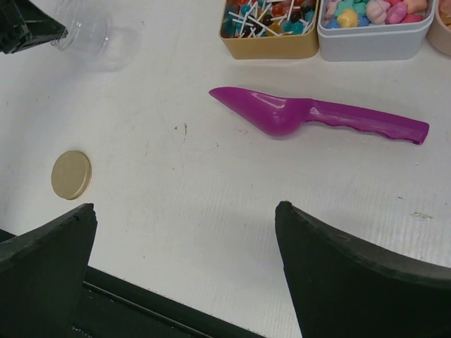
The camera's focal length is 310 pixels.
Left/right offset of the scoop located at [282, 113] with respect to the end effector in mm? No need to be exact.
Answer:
106 right
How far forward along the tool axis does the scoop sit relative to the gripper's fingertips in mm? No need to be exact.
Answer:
181
